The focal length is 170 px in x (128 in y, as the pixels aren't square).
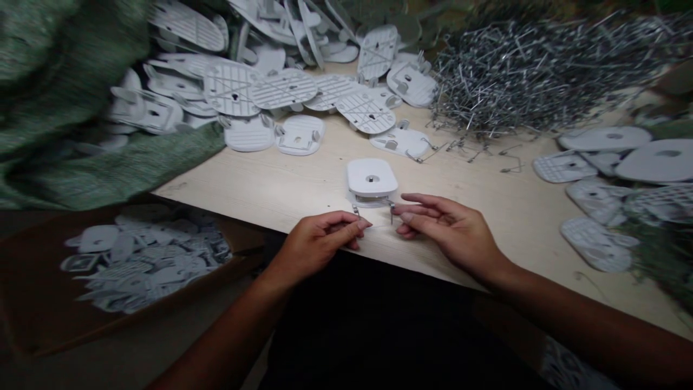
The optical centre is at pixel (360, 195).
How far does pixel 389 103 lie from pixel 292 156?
0.26m

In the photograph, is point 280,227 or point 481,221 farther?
point 280,227

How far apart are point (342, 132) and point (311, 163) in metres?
0.11

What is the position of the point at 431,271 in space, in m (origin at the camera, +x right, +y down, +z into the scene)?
(0.115, 0.163, 0.277)

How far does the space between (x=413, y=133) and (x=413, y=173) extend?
0.377 ft

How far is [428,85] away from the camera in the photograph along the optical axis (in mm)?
381

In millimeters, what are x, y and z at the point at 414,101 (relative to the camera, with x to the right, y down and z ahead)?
(123, -279, 386)

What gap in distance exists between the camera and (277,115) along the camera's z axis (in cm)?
35.8

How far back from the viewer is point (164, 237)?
651mm

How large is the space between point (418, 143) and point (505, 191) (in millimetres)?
214

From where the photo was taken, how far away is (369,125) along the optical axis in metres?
0.34

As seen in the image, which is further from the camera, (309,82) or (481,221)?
(309,82)

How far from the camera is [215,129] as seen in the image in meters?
0.32

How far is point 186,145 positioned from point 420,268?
48.0cm

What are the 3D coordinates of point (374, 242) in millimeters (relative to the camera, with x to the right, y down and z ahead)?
(24, 105, 292)

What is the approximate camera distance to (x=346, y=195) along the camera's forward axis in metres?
0.32

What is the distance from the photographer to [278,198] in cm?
30.6

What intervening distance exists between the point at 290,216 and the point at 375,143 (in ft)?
0.81

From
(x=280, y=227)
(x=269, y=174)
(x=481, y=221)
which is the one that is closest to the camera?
(x=481, y=221)

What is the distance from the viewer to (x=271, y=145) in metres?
0.34

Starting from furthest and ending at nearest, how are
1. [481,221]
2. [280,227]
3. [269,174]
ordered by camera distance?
1. [269,174]
2. [280,227]
3. [481,221]

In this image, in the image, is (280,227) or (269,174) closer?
(280,227)

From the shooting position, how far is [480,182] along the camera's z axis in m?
0.34
